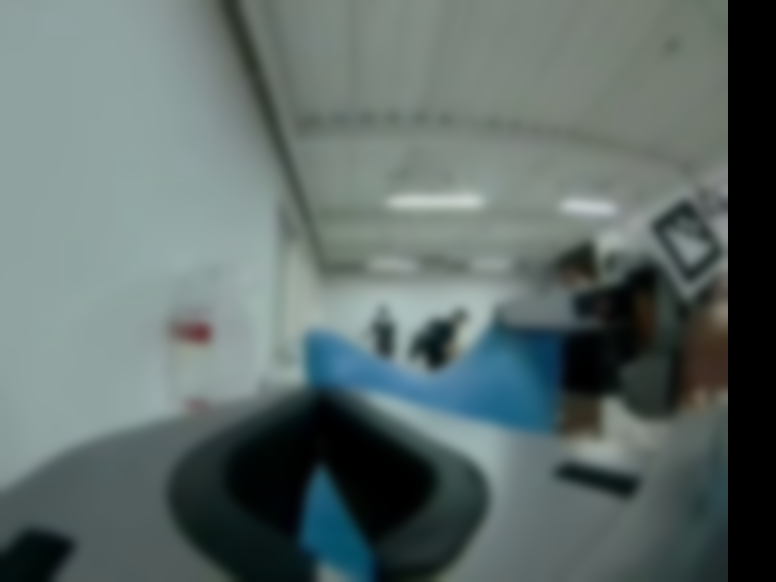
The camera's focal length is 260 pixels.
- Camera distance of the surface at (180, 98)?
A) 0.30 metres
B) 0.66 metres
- B
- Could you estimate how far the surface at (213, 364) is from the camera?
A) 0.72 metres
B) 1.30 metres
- A
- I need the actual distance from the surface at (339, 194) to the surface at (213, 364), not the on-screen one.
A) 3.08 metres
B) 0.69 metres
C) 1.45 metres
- A
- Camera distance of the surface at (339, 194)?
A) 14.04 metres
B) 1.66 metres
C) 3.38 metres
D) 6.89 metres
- C
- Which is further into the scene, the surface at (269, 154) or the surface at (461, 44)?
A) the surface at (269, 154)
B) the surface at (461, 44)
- A
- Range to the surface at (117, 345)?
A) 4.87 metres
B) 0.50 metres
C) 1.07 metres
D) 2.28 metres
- B
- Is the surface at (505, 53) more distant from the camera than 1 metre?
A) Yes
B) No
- A
